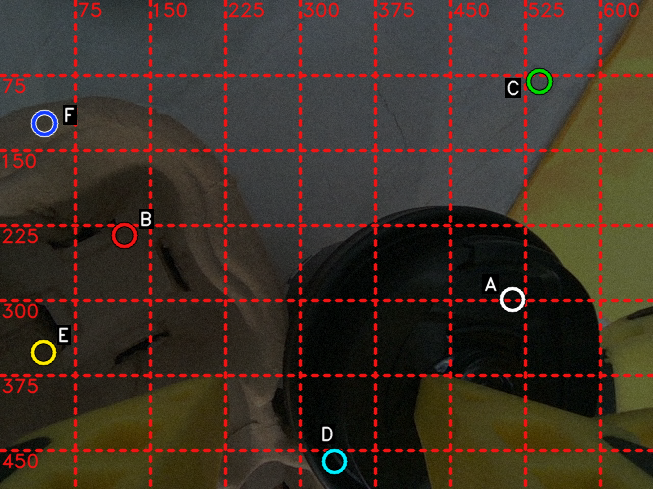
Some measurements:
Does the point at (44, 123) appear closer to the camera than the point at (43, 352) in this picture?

Yes

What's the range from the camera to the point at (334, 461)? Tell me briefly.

9.7 cm or so.

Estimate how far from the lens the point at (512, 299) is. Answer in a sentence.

The depth is 9.5 cm.

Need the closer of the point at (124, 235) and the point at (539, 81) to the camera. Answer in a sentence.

The point at (124, 235) is in front.

